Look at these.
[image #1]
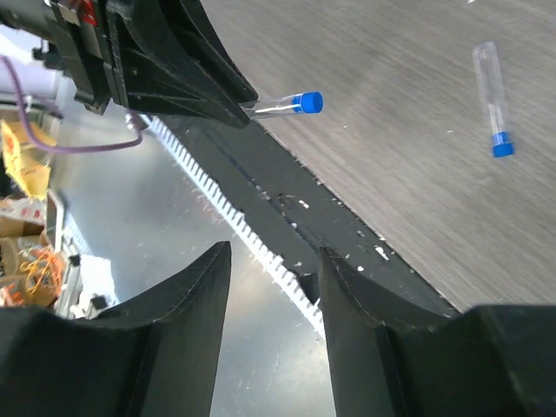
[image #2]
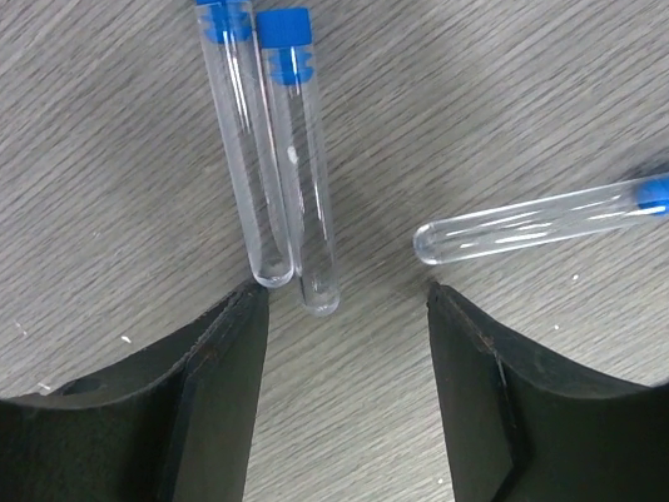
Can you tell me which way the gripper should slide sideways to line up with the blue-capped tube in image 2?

left

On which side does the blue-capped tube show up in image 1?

right

